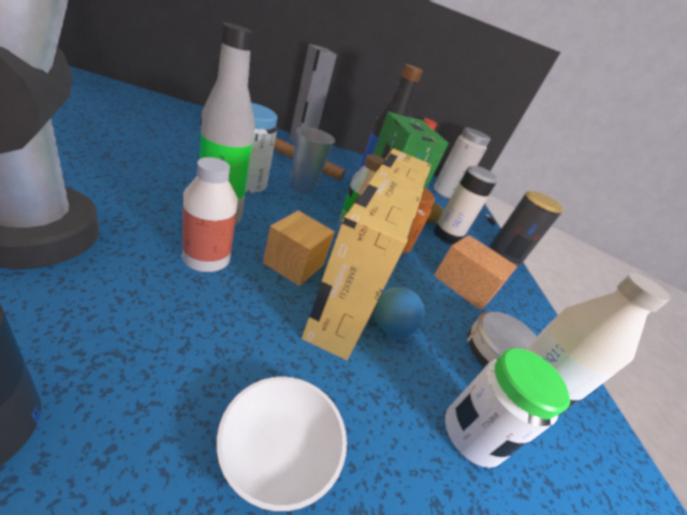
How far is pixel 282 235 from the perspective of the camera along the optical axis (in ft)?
1.325

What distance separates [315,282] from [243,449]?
21.4cm

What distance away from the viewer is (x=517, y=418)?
0.266m

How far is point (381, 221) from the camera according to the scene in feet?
0.933

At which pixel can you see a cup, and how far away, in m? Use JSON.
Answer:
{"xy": [309, 158], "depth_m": 0.564}

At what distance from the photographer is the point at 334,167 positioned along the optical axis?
2.231 feet

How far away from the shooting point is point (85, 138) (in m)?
0.541

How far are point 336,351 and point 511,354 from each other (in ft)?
0.536

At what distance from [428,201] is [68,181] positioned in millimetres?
482

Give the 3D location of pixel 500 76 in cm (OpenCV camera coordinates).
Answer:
(33.8, -38.9, 74.7)

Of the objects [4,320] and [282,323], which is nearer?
[4,320]

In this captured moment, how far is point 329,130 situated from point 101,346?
0.667 metres

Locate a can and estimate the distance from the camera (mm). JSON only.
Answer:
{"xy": [526, 226], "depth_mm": 589}

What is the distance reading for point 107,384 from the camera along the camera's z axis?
0.901ft

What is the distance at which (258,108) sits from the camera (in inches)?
20.30

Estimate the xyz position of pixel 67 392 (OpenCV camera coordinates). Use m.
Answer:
(-0.209, 0.102, 0.262)

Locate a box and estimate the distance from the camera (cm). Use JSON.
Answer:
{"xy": [474, 270], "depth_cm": 48.5}

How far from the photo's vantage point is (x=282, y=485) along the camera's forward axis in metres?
0.252

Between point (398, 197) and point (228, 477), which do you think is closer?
point (228, 477)

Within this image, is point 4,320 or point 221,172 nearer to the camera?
point 4,320
